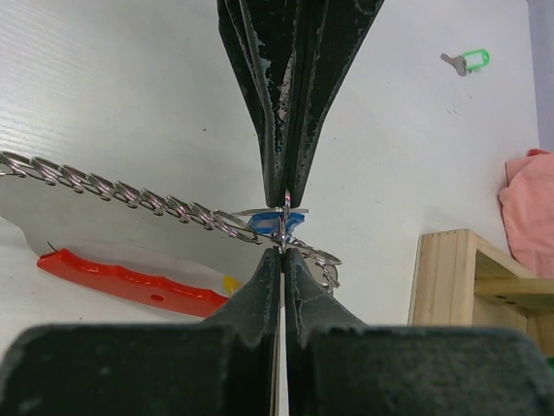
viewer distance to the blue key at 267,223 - 14.8 centimeters.
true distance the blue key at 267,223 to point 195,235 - 2.9 centimeters.
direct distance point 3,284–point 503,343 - 21.1 centimeters.
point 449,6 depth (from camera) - 48.4 centimeters.
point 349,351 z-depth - 3.2 centimeters.
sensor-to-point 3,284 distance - 18.0 centimeters.
